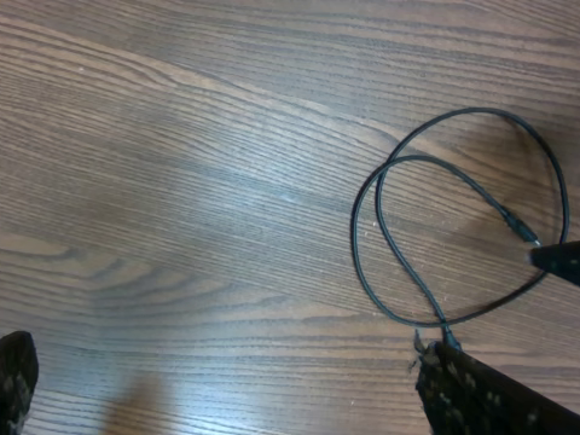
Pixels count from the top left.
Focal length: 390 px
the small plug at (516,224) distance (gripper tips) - 36.7 centimetres.
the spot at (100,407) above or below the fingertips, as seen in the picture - Below.
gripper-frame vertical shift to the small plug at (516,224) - 8.9 centimetres down.
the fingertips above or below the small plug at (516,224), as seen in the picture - Below.
